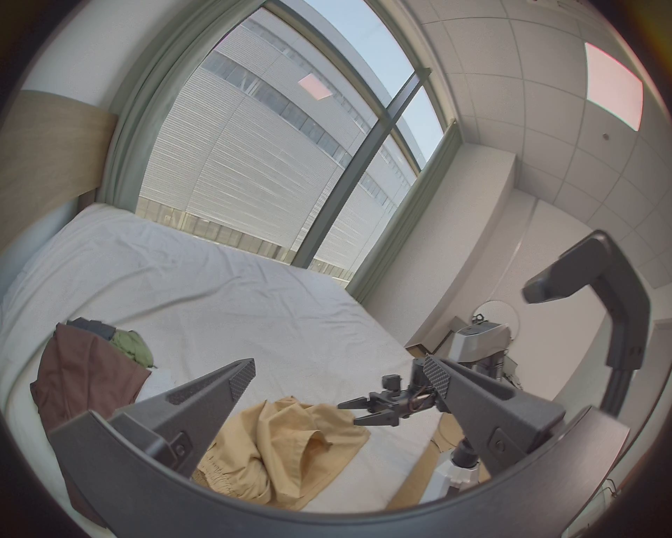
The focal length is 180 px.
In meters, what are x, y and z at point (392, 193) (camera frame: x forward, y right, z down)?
(1.907, 0.637, -0.859)

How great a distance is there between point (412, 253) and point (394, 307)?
2.276 feet

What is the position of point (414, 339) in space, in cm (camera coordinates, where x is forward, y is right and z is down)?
(208.7, 97.9, 88.4)

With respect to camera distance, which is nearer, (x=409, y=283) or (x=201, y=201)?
(x=201, y=201)

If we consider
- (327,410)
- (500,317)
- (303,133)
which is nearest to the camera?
(327,410)

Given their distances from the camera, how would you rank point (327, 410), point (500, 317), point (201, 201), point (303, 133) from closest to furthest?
point (327, 410)
point (201, 201)
point (303, 133)
point (500, 317)

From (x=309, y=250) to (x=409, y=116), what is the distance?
1.787m

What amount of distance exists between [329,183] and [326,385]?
146.9 centimetres

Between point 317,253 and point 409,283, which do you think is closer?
point 317,253

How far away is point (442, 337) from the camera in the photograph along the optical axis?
2229 millimetres

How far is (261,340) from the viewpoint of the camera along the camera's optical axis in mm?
596

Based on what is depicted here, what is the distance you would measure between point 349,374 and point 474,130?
2.953 m

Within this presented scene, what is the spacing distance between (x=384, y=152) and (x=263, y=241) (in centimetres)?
144.5

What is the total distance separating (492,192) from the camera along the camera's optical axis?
5.418 ft

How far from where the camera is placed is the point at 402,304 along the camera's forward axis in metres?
2.086

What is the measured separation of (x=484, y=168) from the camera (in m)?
1.724

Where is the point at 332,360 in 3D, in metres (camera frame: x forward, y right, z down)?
(0.710, -0.016, 0.378)

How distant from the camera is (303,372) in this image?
0.573m

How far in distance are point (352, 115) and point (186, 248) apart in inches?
61.86

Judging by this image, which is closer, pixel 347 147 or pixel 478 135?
pixel 347 147

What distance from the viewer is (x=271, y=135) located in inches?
39.64

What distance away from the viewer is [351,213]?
67.31 inches

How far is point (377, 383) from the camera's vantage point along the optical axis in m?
0.704
